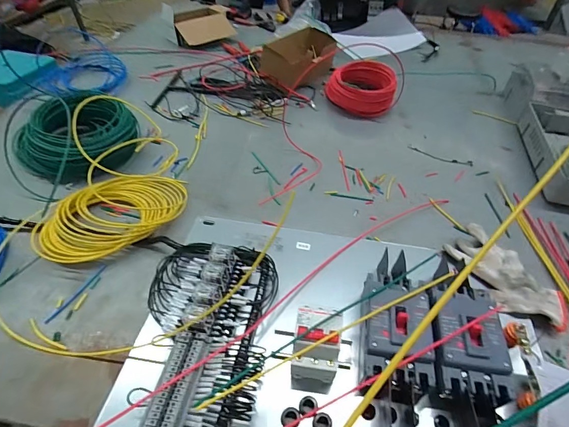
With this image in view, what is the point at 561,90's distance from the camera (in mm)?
775

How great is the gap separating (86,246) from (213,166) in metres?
0.267

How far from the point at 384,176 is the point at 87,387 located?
0.580 m

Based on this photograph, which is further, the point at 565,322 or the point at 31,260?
the point at 31,260

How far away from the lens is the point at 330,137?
2.555ft

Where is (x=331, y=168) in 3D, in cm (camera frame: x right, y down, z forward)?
(10.1, -9.5, 69.9)

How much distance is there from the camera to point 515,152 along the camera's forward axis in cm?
72.2

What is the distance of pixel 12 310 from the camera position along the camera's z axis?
1.585 feet

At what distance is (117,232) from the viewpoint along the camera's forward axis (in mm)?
571

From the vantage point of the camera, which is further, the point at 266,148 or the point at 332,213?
the point at 266,148

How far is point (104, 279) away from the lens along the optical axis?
0.520 meters

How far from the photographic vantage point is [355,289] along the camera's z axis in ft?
1.598

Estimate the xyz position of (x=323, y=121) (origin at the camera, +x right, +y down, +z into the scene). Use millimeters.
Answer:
(99, -227, 827)

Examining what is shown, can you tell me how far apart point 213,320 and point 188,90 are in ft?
2.208

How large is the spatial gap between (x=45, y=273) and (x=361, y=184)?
548mm

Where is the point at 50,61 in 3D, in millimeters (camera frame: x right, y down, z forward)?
(-966, -632, 1473)

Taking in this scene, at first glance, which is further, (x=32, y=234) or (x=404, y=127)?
(x=404, y=127)

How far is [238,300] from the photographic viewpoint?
1.508ft

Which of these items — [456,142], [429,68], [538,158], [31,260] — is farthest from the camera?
[429,68]

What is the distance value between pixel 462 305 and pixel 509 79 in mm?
807

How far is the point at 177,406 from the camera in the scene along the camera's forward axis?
35.1cm

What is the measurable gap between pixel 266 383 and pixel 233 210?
0.298 meters

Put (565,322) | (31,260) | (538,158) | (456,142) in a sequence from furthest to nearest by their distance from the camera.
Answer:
(456,142) → (538,158) → (31,260) → (565,322)
